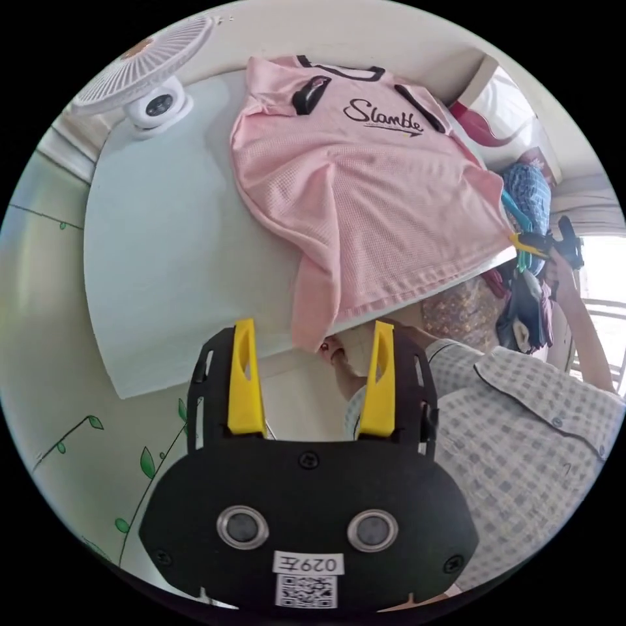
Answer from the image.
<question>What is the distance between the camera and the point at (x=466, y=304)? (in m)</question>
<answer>0.601 meters.</answer>
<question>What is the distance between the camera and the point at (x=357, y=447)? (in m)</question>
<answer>0.049 meters.</answer>
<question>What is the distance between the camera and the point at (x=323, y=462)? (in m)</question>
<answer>0.046 meters.</answer>
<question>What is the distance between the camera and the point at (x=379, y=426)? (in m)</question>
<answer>0.062 meters.</answer>
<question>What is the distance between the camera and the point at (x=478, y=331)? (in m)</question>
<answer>0.626 meters.</answer>
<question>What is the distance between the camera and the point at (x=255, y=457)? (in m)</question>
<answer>0.046 meters.</answer>
